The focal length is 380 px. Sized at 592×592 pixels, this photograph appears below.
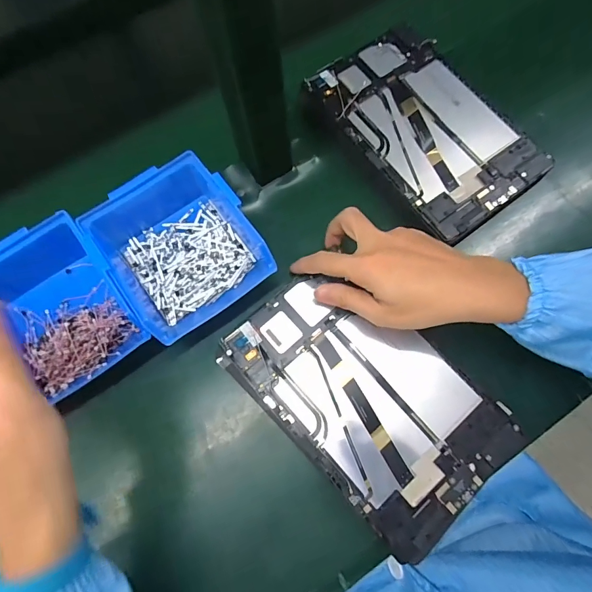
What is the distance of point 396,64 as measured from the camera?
422 mm

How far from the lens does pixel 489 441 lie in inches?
12.25

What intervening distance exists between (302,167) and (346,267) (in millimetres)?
160

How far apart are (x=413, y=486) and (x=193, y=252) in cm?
29.6

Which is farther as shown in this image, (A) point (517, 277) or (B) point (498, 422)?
(B) point (498, 422)

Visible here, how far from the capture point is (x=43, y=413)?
0.220 m

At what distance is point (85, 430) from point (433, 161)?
420 mm

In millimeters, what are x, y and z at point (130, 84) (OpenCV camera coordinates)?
(-281, -358, 660)

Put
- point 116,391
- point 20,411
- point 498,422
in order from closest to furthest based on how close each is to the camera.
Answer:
point 20,411, point 498,422, point 116,391

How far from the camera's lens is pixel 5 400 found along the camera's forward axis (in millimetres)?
206

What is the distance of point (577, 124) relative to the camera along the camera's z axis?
0.531 meters

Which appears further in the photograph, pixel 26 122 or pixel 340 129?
pixel 26 122

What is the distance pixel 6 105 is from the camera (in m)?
0.588

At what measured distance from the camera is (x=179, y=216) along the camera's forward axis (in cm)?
40.2

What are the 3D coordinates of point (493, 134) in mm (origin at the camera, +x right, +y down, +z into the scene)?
(209, -169, 395)

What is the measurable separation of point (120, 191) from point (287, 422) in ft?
0.820

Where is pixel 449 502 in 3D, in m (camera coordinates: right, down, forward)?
(0.126, 0.169, 0.300)

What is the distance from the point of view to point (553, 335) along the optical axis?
0.271 metres

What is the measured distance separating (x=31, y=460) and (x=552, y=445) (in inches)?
46.61

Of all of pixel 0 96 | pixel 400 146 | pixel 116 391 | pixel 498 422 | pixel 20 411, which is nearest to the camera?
pixel 20 411

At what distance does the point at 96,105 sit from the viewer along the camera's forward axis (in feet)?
2.105

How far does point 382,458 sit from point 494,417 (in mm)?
103

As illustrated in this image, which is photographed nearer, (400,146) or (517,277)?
(517,277)
